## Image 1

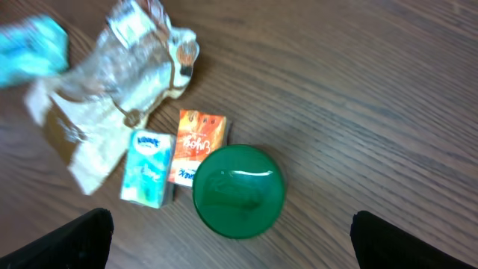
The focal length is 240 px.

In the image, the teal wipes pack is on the left.
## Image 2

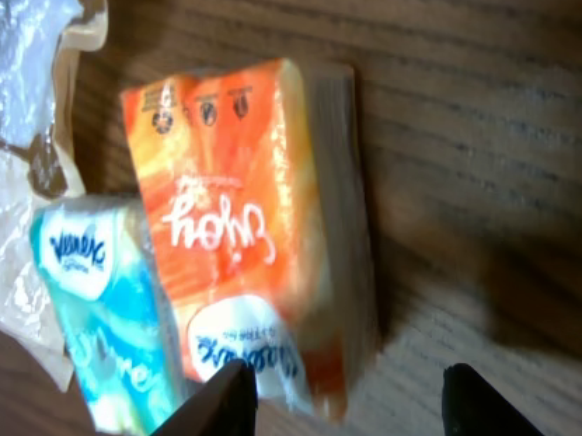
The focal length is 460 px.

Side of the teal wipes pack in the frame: left.
